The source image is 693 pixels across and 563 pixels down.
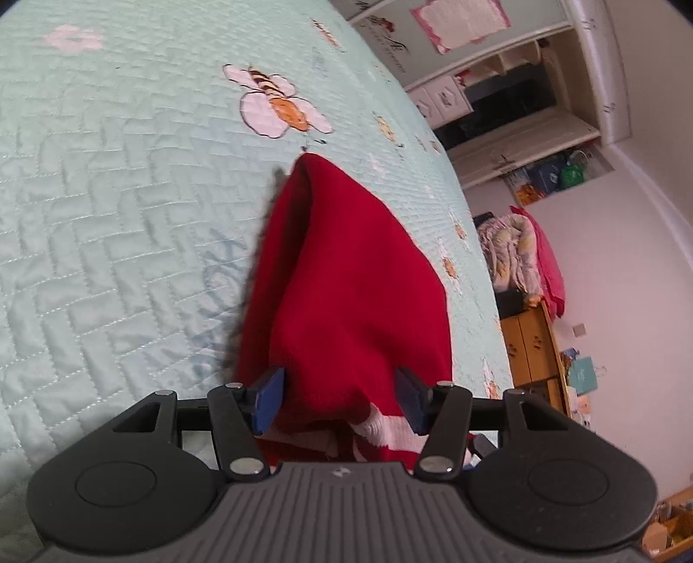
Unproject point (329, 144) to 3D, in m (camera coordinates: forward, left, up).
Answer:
(0.421, 0.015, 0.212)

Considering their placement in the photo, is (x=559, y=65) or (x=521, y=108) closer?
(x=559, y=65)

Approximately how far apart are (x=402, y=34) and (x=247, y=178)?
2.341m

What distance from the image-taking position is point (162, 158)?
0.621 feet

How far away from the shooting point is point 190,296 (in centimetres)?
18.2

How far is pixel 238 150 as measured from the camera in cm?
26.0

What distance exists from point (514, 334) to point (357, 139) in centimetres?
157.1

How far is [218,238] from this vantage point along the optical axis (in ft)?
0.709

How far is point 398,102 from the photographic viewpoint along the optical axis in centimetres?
104.3

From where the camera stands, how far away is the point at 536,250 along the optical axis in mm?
1693

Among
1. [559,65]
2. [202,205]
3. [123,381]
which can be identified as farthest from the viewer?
[559,65]

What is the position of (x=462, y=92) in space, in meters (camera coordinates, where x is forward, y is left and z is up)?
(2.052, -0.968, 1.602)

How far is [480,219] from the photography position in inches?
77.42

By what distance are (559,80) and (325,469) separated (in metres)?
3.717

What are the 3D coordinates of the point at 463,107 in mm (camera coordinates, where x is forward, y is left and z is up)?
(2164, -1005, 1523)

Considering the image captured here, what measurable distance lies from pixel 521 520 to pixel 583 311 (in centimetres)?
247.8

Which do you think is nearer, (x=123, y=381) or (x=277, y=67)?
(x=123, y=381)

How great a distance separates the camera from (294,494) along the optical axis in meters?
0.058

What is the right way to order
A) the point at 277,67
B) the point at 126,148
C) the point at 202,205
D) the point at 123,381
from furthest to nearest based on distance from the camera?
the point at 277,67 > the point at 202,205 > the point at 126,148 > the point at 123,381

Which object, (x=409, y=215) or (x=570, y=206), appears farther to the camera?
(x=570, y=206)

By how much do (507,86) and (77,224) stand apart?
14.166ft

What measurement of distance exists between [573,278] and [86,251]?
265.5 centimetres

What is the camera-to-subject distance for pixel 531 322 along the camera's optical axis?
1.601m
